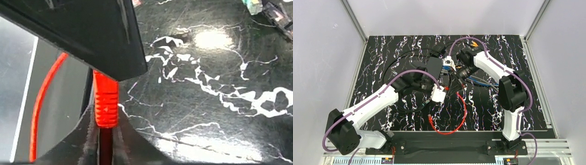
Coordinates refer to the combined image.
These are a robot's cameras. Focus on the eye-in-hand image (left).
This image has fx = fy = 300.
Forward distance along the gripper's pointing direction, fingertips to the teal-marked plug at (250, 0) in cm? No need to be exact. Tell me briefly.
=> Approximately 12 cm.
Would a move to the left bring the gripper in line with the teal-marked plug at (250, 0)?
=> No
